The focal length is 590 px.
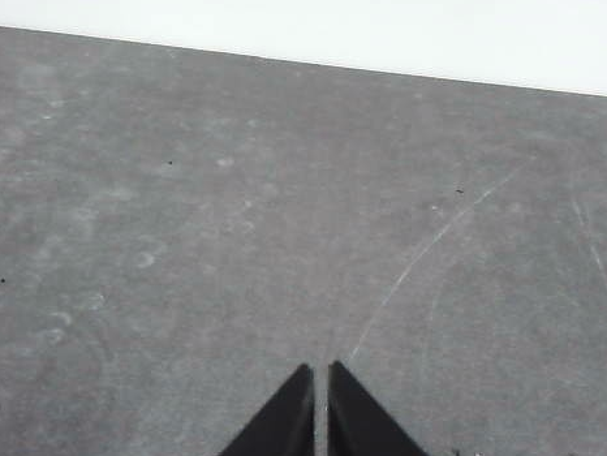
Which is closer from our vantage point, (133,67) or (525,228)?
(525,228)

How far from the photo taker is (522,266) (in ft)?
1.261

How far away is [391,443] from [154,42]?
26.36 inches

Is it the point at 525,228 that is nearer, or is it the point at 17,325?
the point at 17,325

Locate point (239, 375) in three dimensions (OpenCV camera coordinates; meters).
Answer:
(-0.030, 0.070, 0.277)

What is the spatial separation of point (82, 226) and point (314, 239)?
0.473ft

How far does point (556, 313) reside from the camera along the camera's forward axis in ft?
1.138

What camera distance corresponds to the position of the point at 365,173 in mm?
472

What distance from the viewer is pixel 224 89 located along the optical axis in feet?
1.947

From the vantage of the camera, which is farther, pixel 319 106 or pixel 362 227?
pixel 319 106

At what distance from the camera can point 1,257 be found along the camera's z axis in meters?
0.330

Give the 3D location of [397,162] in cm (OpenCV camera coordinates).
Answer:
(8.0, -5.6, 49.8)

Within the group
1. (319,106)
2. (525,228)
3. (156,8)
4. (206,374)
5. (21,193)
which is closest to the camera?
(206,374)

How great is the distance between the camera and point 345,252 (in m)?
0.376

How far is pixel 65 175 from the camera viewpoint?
0.414 m

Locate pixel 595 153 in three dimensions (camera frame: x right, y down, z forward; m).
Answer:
(0.284, -0.073, 0.569)

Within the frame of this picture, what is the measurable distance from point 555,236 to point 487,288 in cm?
9.9

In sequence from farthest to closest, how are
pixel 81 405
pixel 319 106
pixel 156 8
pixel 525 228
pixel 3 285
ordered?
pixel 156 8
pixel 319 106
pixel 525 228
pixel 3 285
pixel 81 405

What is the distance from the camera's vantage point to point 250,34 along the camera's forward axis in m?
0.675

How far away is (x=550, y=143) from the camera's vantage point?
574 mm

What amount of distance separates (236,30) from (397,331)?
0.471 metres

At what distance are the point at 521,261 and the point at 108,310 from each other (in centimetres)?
26.2

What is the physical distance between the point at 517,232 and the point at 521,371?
14.7 centimetres
